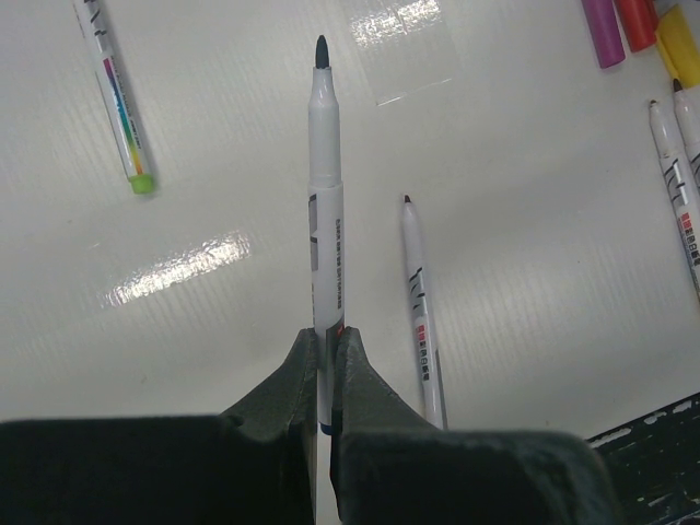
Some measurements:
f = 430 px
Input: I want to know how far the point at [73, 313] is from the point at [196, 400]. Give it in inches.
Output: about 3.0 in
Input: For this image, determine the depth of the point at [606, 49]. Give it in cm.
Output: about 21.5 cm
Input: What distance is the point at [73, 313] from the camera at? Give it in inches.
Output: about 8.3 in
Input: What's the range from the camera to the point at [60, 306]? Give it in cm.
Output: about 21.0 cm
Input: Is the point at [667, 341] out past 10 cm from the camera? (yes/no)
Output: yes
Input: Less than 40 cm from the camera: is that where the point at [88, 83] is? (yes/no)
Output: yes
